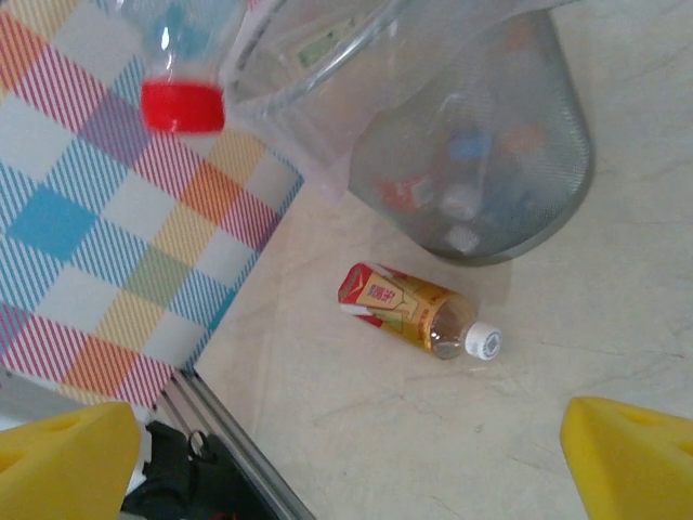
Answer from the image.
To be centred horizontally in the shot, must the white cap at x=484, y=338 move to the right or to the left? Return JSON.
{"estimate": "left"}
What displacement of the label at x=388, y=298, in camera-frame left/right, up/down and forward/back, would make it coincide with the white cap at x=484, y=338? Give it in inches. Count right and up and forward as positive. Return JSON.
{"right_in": 2.9, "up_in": -1.1, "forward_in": -2.6}
